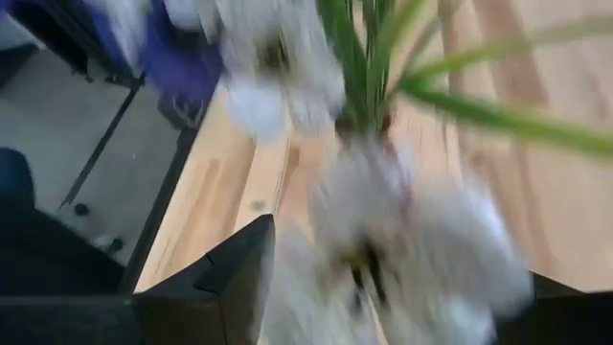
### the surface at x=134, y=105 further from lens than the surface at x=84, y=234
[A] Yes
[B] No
A

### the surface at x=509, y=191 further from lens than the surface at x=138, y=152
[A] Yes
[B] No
B

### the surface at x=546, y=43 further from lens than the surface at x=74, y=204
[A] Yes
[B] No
B

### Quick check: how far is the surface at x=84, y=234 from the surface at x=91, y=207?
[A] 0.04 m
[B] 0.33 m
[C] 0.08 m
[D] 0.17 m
D

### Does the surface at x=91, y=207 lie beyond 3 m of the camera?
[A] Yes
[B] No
B

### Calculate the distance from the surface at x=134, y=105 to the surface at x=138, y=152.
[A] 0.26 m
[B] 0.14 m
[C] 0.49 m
C

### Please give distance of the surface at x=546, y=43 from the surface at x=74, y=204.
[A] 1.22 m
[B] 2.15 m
B

